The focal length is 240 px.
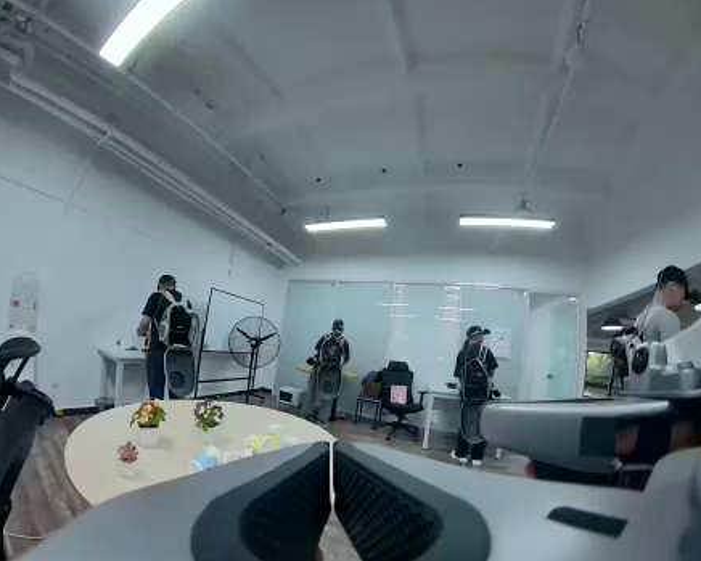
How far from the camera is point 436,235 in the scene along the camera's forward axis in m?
4.309

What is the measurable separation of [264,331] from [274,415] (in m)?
2.646

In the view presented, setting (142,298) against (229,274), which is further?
(229,274)

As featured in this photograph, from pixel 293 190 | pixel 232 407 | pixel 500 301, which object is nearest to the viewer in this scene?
pixel 232 407

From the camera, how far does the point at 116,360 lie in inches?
62.23

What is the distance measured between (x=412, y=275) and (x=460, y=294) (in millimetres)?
866

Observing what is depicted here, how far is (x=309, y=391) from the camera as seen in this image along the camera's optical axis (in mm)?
2994

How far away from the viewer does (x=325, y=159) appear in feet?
11.345

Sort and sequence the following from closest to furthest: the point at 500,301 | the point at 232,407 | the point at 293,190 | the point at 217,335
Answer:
the point at 232,407
the point at 217,335
the point at 500,301
the point at 293,190

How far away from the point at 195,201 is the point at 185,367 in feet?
6.747

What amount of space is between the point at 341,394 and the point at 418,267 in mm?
2532

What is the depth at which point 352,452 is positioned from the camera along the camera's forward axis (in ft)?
0.271

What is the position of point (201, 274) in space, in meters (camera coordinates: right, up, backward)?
(-2.139, 0.154, -3.179)

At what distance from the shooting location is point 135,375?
2041 millimetres

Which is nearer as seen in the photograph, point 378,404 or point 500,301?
point 378,404

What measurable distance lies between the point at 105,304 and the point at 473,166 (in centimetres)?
479.5

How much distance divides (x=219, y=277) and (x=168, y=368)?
6.758ft

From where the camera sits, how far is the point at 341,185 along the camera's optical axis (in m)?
3.907

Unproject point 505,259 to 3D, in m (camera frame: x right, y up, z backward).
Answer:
(2.611, 0.422, -3.840)

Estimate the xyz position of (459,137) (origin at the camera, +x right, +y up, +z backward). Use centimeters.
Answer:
(132.4, 177.7, -276.1)

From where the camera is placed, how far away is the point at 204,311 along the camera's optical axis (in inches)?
124.75

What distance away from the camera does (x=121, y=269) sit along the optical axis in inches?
81.34

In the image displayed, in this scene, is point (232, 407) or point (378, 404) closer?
point (232, 407)
